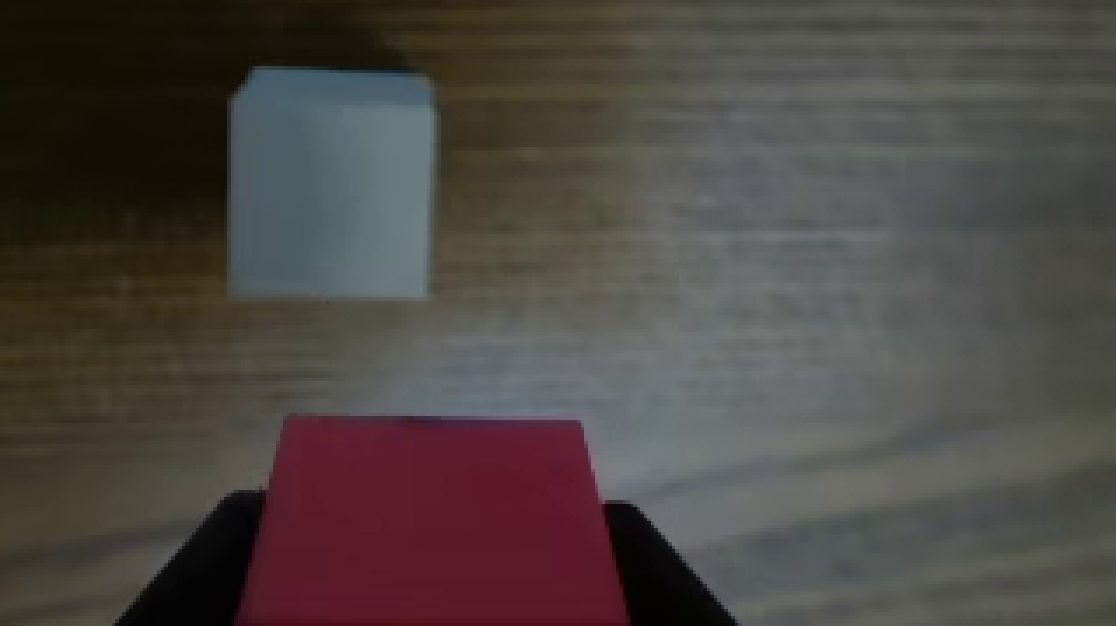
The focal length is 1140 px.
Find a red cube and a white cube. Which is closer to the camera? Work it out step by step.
Red cube: pixel (428, 606), depth ≈ 7.5 cm
White cube: pixel (327, 127), depth ≈ 13.9 cm
Compare the depths: 7.5 < 13.9
Answer: red cube
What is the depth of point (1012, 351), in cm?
18.1
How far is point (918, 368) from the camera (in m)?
0.181
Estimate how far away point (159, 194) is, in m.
0.171
